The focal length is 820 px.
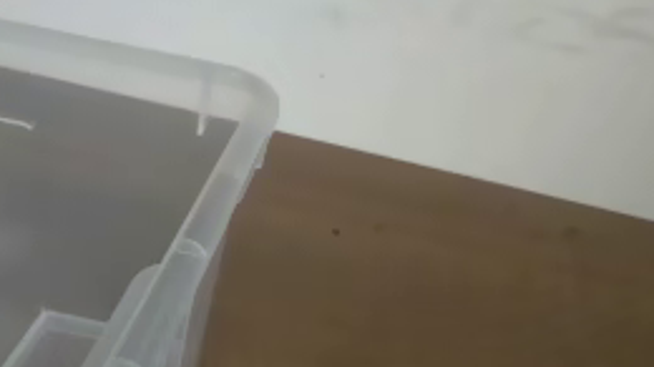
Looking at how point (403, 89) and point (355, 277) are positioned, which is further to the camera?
point (403, 89)

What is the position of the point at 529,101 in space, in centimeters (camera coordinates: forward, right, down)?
(57.9, 14.4, -5.7)

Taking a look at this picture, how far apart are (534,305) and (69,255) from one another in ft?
0.87

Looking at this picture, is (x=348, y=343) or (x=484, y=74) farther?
(x=484, y=74)

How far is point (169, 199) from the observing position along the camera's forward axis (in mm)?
351

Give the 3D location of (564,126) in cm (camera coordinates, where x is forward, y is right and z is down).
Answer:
(58.2, 17.0, -4.0)

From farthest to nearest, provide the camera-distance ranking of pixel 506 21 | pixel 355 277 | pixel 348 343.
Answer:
pixel 506 21 > pixel 355 277 > pixel 348 343

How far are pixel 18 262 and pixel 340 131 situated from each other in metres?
0.31

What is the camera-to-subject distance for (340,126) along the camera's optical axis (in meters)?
0.62

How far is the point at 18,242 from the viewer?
14.35 inches

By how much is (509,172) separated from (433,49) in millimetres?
109

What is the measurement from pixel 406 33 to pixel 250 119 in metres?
0.28

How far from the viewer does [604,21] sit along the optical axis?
54.2cm

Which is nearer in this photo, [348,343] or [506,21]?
[348,343]

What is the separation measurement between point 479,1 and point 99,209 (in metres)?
0.32

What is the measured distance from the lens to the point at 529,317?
46.5cm

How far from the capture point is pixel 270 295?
17.30 inches

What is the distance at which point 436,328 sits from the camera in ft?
1.44

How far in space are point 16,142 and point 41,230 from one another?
41mm

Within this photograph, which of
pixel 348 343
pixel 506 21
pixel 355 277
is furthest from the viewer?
pixel 506 21

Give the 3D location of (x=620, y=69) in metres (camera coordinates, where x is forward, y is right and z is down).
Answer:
(0.554, 0.199, -0.077)

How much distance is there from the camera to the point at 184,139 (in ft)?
1.11

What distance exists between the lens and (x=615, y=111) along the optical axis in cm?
56.8
